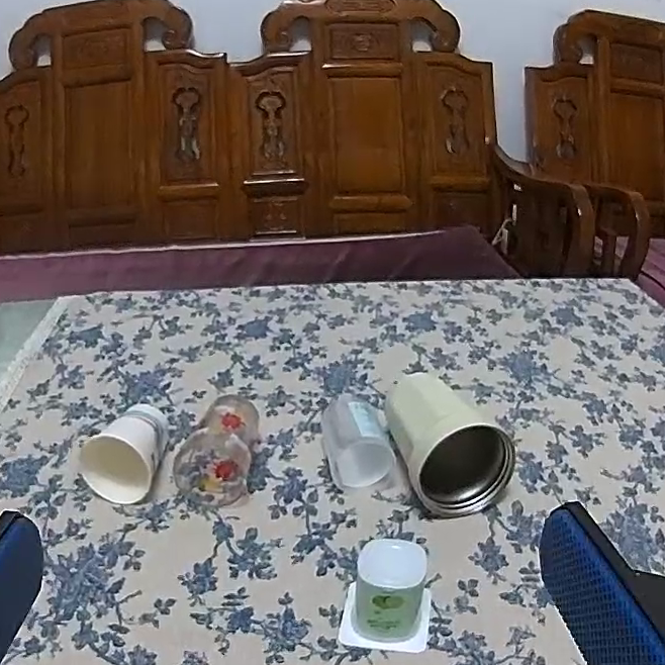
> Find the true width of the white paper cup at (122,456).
6.4 centimeters
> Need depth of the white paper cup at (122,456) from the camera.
52.1 centimeters
